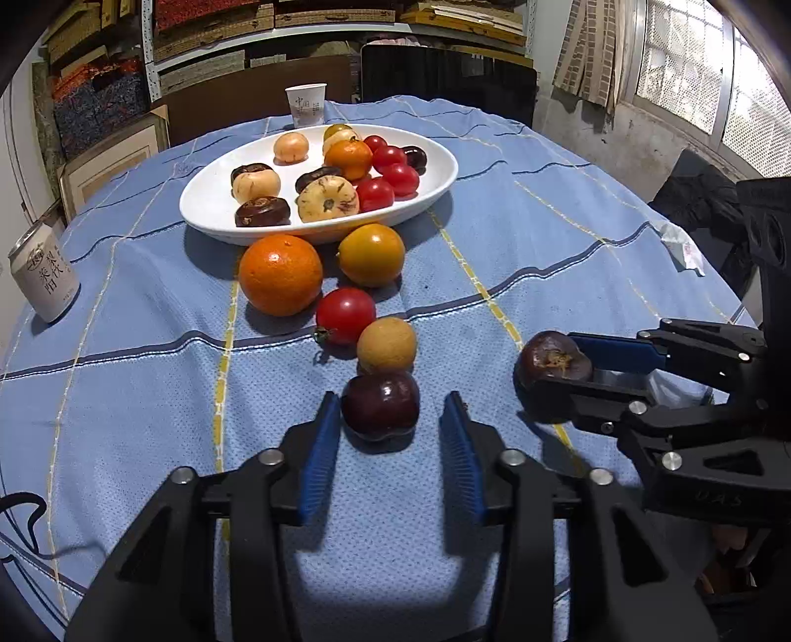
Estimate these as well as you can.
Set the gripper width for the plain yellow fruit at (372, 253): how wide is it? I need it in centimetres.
3.8 centimeters
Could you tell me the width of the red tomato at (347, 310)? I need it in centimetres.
2.9 centimeters
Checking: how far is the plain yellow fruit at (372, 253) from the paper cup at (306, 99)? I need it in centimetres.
43.4 centimeters
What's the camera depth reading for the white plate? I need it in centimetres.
22.0 centimeters
